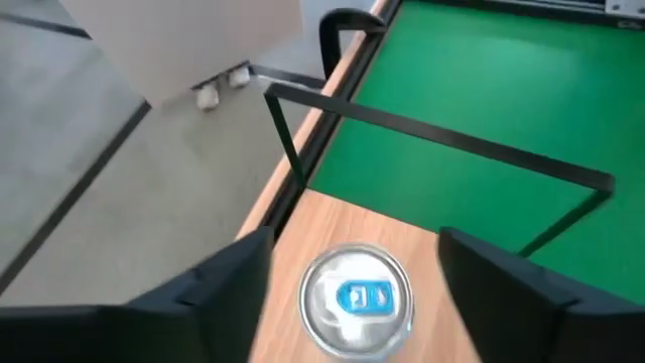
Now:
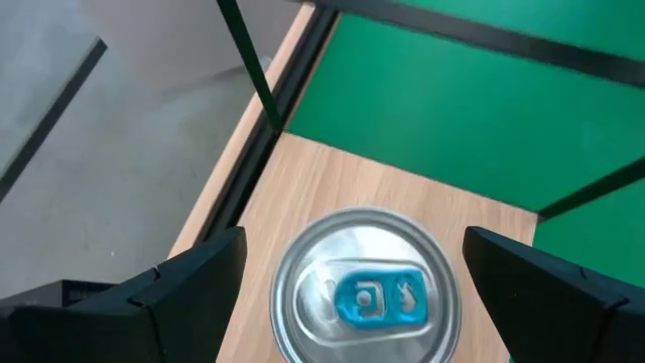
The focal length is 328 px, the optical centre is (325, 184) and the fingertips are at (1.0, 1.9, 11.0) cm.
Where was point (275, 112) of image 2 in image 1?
[301, 172]
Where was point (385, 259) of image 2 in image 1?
[369, 275]
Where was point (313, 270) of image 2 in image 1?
[324, 280]
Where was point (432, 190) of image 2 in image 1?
[424, 236]
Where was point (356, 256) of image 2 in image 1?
[351, 272]
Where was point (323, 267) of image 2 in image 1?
[332, 278]
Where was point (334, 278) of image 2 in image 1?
[336, 284]
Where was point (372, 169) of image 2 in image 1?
[375, 219]
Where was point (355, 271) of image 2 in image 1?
[350, 280]
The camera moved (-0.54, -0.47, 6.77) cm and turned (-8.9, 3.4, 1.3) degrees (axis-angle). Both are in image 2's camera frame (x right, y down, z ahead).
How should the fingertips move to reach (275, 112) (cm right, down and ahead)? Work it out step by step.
Match in image 1: (301, 172)
Lens distortion: small
With the camera's turn undone = (301, 172) rotated by (8.9, -3.4, -1.3) degrees = (280, 121)
Shift in y = 121 - 112 = 9 px, too small to triangulate
Depth ~ 24.2 cm
Right of the camera = (x - centre x) * depth / focal length = (275 - 325) * 24.2 / 328 = -3.7 cm
Down from the camera = (y - centre y) * depth / focal length = (112 - 184) * 24.2 / 328 = -5.3 cm
From the fingertips = (right, down, depth) - fingertips = (-3.7, -5.3, 24.2) - (1.0, 1.9, 11.0) = (-4.7, -7.2, 13.2) cm
If I closed now, would that point be between the fingertips? no
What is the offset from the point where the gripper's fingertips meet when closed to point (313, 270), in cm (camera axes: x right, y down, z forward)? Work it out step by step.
Match in image 1: (324, 280)
Lens distortion: small
With the camera's turn undone = (324, 280) rotated by (8.9, -3.4, -1.3) degrees = (306, 227)
Shift in y = 227 - 270 = -43 px
Pixels from centre = 227 - 184 = 43 px
Depth = (focal length * move down - pixels from centre * move ahead) / shift = (328 * (-0.47) - 43 * 6.77) / (-43) = (-154.16 - 291.11) / (-43) = -445.27 / (-43) = 10.4 cm
Right of the camera = (x - centre x) * depth / focal length = (313 - 325) * 10.4 / 328 = -0.4 cm
Down from the camera = (y - centre y) * depth / focal length = (270 - 184) * 10.4 / 328 = 2.7 cm
From the fingertips = (right, down, depth) - fingertips = (-0.4, 2.7, 10.4) - (1.0, 1.9, 11.0) = (-1.4, 0.8, -0.6) cm
If I closed now, would that point be between the fingertips? yes
